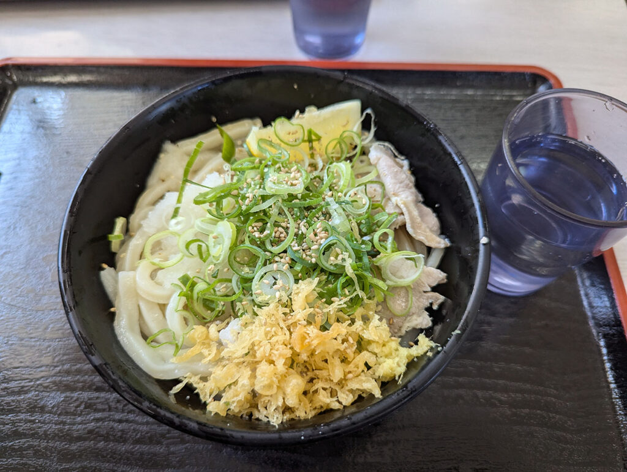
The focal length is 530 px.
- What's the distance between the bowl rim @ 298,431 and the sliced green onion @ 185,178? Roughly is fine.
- about 14cm
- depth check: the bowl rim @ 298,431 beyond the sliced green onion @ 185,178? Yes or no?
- no
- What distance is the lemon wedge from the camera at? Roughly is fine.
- about 27cm
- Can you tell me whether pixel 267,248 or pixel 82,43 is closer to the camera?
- pixel 267,248
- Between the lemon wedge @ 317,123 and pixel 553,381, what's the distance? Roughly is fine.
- about 17cm
